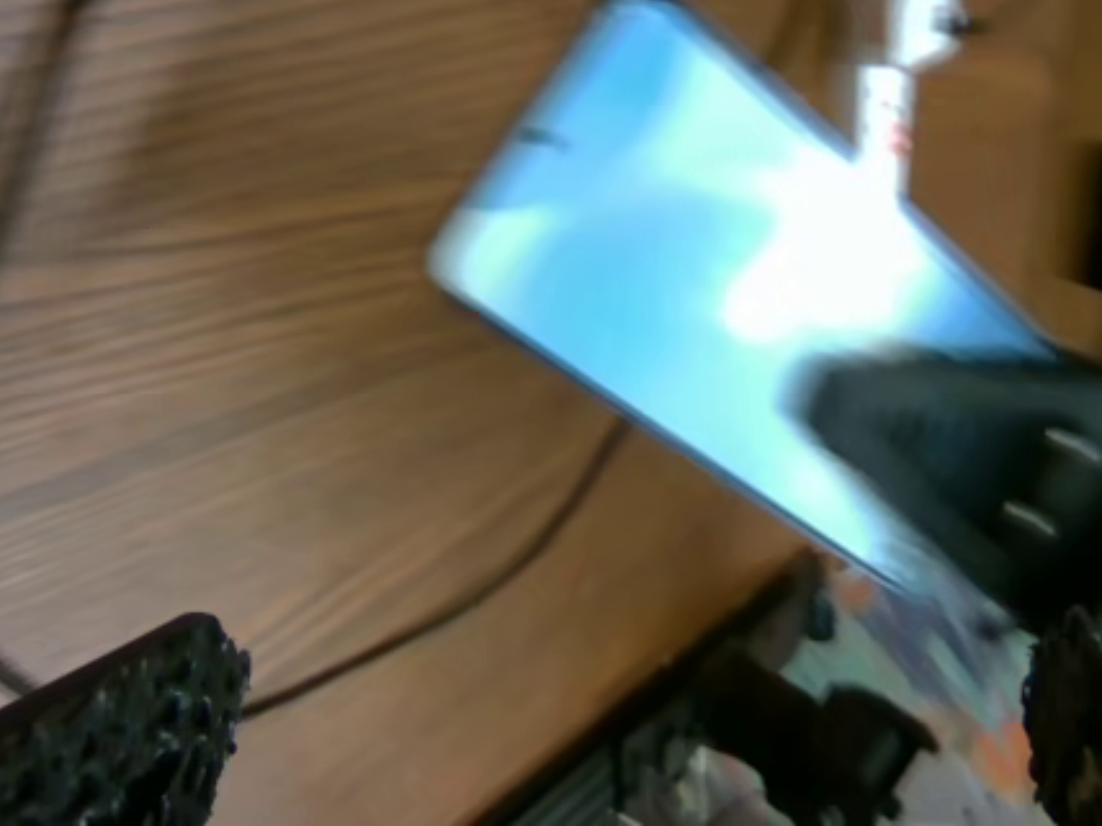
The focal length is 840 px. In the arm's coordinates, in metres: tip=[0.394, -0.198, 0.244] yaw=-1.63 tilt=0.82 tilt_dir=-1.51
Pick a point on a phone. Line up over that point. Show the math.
Phone: at (675, 243)
Where the gripper would land: (47, 264)
Offset right in the image ~ 0.077 m
Offset up in the image ~ 0.026 m
Image right, in the arm's axes = (cos(yaw), sin(yaw)) = (cos(-1.63), sin(-1.63)) = (-0.059, -0.998)
Image up, in the arm's axes = (-sin(yaw), cos(yaw)) = (0.998, -0.059)
Move = offset right * image right + offset up * image up = 0.077 * (-0.059, -0.998) + 0.026 * (0.998, -0.059) = (0.021, -0.078) m
New position = tip + move = (0.394, -0.198) + (0.021, -0.078) = (0.415, -0.276) m
Length of the move = sqrt(0.021**2 + (-0.078)**2) = 0.081 m
Lined up already (within 0.02 m)? 0.081 >= 0.02, so no
